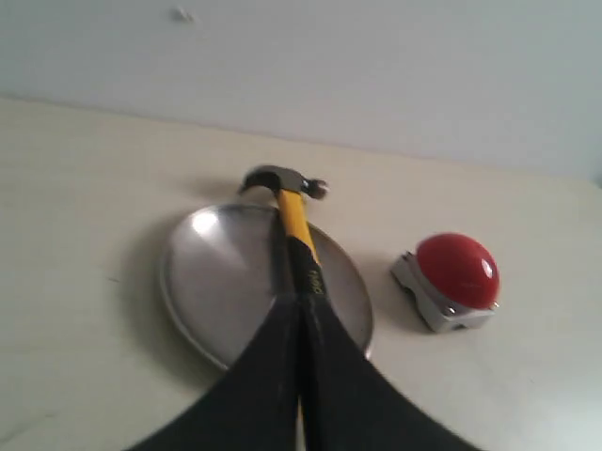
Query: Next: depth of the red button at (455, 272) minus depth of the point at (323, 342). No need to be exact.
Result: The red button at (455, 272) is 36 cm farther back.
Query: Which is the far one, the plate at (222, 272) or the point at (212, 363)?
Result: the plate at (222, 272)
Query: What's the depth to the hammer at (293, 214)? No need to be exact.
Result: Approximately 49 cm.
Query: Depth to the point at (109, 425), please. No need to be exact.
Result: 31 cm or so.
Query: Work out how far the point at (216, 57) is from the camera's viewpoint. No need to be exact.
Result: Around 53 cm.
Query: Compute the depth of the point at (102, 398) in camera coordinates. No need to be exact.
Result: I'd say 32 cm.
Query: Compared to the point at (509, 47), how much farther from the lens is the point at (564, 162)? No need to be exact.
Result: 23 cm.
